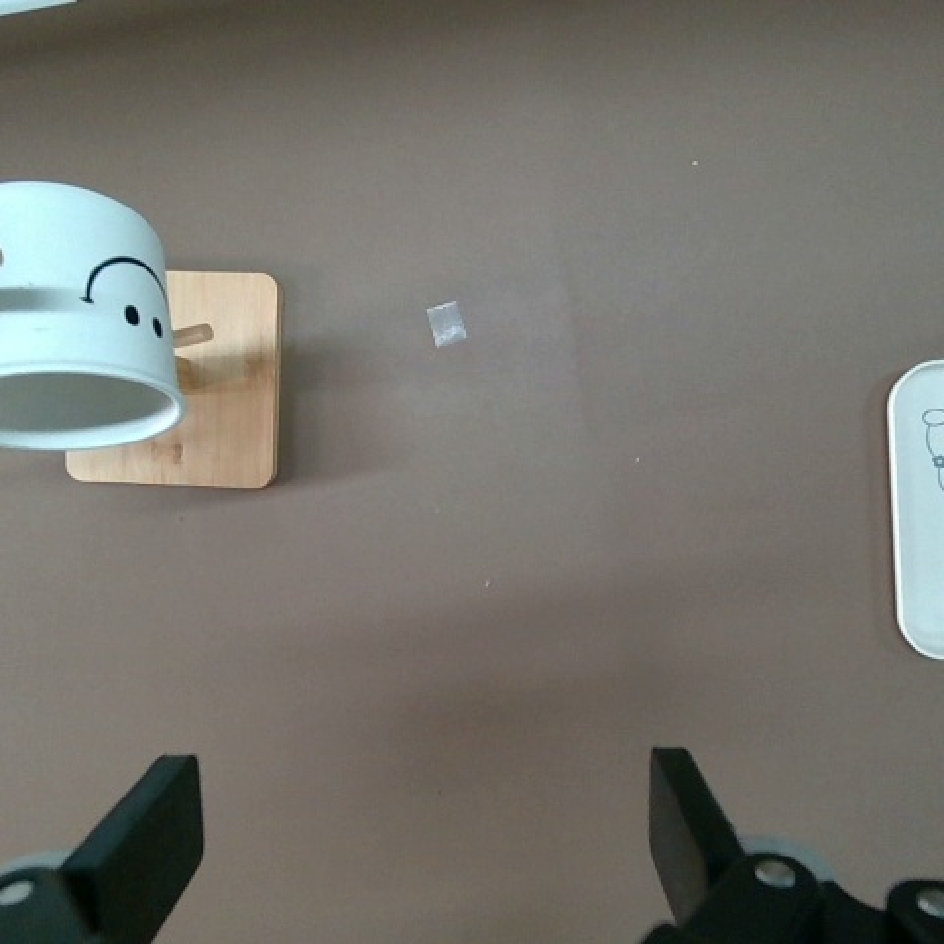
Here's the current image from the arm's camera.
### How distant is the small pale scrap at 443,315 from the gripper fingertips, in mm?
445 mm.

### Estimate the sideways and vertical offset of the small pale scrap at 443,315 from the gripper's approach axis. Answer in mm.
Left: 16 mm, up: 149 mm.

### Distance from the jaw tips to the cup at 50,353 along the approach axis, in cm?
12.9 cm.

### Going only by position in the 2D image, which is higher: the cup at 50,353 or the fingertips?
The cup at 50,353.

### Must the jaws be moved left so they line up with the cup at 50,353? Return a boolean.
True

